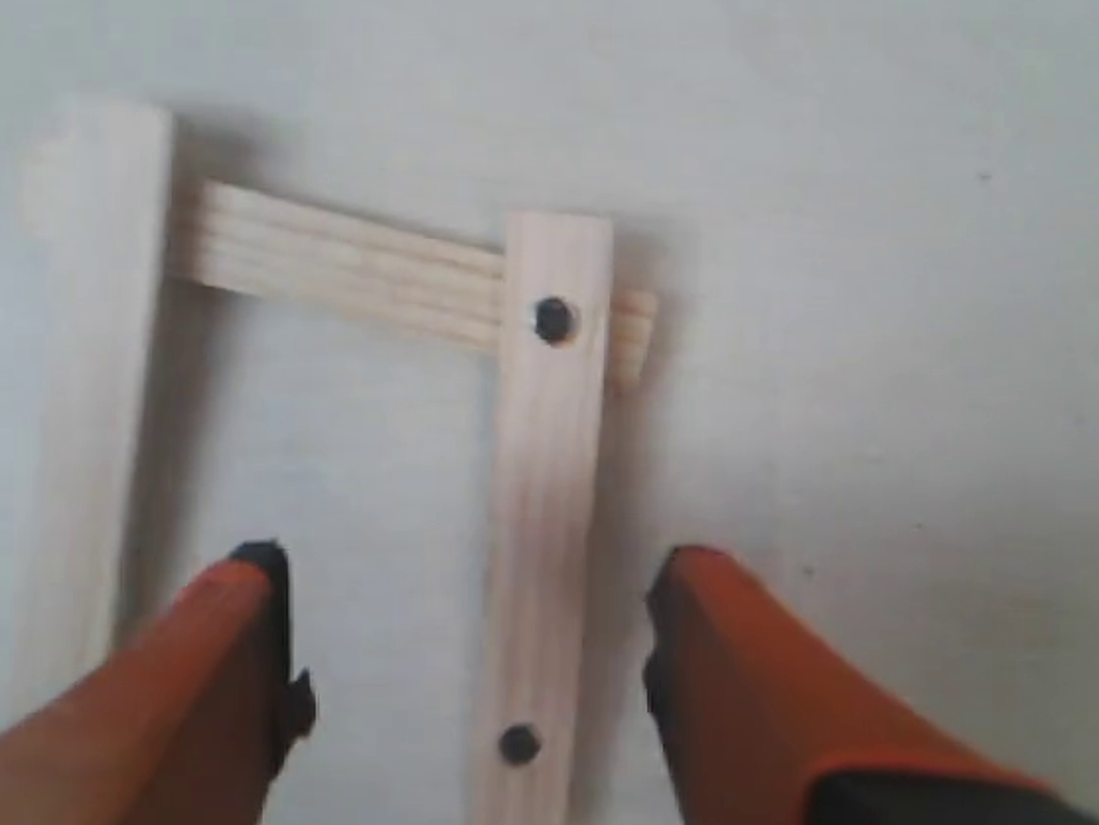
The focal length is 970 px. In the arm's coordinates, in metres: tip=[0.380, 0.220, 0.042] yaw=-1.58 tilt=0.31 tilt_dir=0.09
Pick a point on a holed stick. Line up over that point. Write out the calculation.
Holed stick: at (547, 518)
Going straight down, the gripper lands at: (485, 526)
Error right in the picture ~ 0.011 m
Error up in the picture ~ 0.002 m
Picture right, in the arm's axes = (cos(yaw), sin(yaw)) = (cos(-1.58), sin(-1.58)) = (-0.009, -1.000)
Picture up, in the arm's axes = (-sin(yaw), cos(yaw)) = (1.000, -0.009)
Move = error right * picture right + error up * picture up = 0.011 * (-0.009, -1.000) + 0.002 * (1.000, -0.009) = (0.002, -0.011) m
New position = tip + move = (0.380, 0.220) + (0.002, -0.011) = (0.382, 0.209) m
Distance to move = sqrt(0.002**2 + (-0.011)**2) = 0.011 m
Lined up to begin with (within 0.02 m)? 0.011 < 0.02, so yes
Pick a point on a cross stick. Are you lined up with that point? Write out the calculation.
Cross stick: at (352, 265)
Going straight down, the gripper lands at: (485, 526)
Error right in the picture ~ -0.024 m
Error up in the picture ~ 0.045 m
Picture right, in the arm's axes = (cos(yaw), sin(yaw)) = (cos(-1.58), sin(-1.58)) = (-0.009, -1.000)
Picture up, in the arm's axes = (-sin(yaw), cos(yaw)) = (1.000, -0.009)
Move = error right * picture right + error up * picture up = -0.024 * (-0.009, -1.000) + 0.045 * (1.000, -0.009) = (0.045, 0.024) m
New position = tip + move = (0.380, 0.220) + (0.045, 0.024) = (0.425, 0.244) m
Distance to move = sqrt(0.045**2 + 0.024**2) = 0.051 m
Lined up (within 0.02 m)? 0.051 >= 0.02, so no
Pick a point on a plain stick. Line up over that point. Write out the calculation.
Plain stick: at (95, 377)
Going straight down, the gripper lands at: (485, 526)
Error right in the picture ~ -0.067 m
Error up in the picture ~ 0.024 m
Picture right, in the arm's axes = (cos(yaw), sin(yaw)) = (cos(-1.58), sin(-1.58)) = (-0.009, -1.000)
Picture up, in the arm's axes = (-sin(yaw), cos(yaw)) = (1.000, -0.009)
Move = error right * picture right + error up * picture up = -0.067 * (-0.009, -1.000) + 0.024 * (1.000, -0.009) = (0.025, 0.067) m
New position = tip + move = (0.380, 0.220) + (0.025, 0.067) = (0.405, 0.287) m
Distance to move = sqrt(0.025**2 + 0.067**2) = 0.072 m
Lined up to begin with (within 0.02 m)? 0.072 >= 0.02, so no
